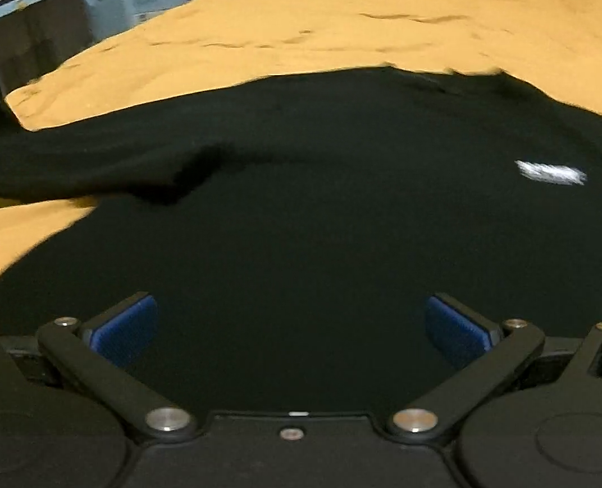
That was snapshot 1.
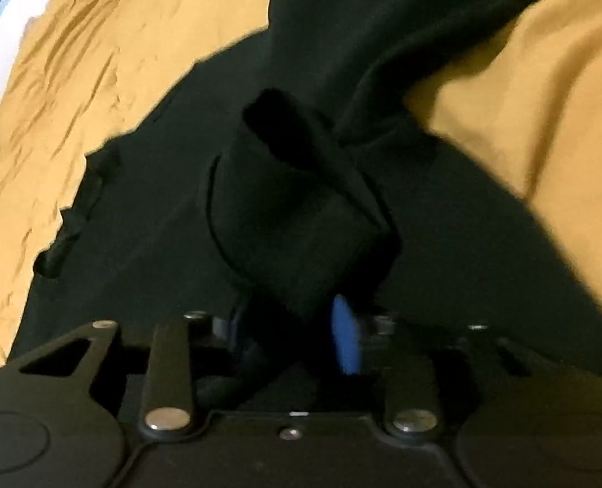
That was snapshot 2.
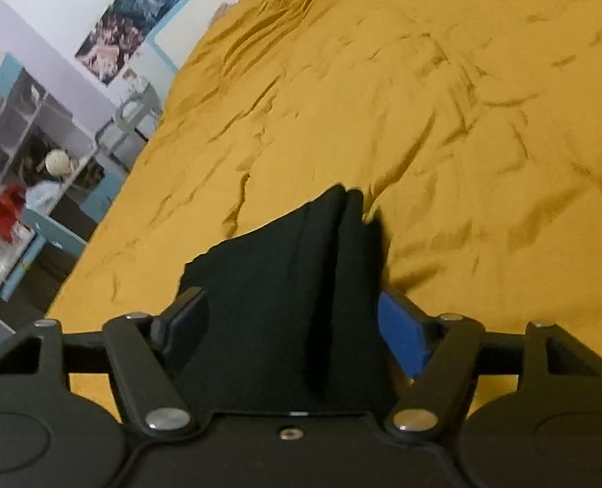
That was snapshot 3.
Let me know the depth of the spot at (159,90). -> 205.9 cm
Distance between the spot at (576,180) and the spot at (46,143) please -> 296.3 cm
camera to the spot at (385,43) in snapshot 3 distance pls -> 60.6 cm
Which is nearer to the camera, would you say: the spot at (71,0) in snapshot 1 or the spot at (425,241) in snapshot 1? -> the spot at (425,241) in snapshot 1
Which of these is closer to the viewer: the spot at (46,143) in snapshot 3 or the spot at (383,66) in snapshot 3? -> the spot at (383,66) in snapshot 3
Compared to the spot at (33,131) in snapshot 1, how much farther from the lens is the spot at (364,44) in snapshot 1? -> 21.6 cm
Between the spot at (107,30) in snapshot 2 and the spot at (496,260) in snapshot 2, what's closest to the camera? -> the spot at (496,260) in snapshot 2
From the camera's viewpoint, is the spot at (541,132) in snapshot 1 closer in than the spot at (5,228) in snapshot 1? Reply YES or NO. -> NO
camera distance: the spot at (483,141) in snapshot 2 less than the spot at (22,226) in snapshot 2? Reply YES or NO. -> YES
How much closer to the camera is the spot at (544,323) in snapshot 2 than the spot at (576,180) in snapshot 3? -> 8.6 cm
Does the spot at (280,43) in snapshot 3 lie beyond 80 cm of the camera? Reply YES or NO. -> YES
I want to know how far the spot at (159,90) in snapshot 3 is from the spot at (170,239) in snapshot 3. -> 167.3 cm
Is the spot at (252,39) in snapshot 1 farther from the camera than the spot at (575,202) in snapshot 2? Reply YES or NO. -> YES
